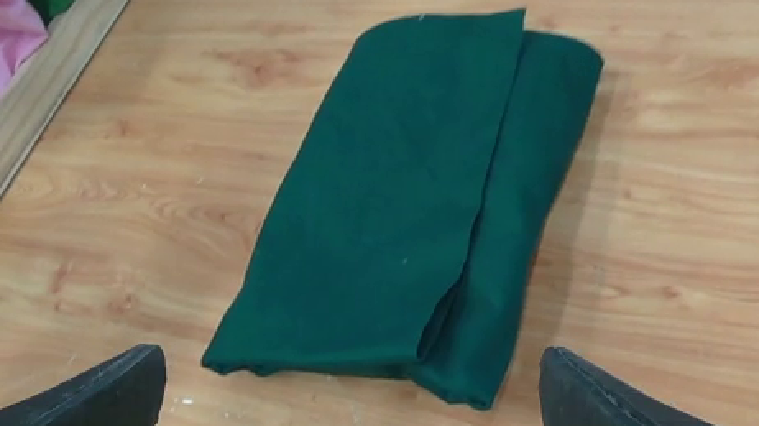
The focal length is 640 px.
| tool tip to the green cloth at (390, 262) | 0.275m. |
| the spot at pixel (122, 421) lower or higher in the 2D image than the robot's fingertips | Lower. |
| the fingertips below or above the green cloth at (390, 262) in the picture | Below. |
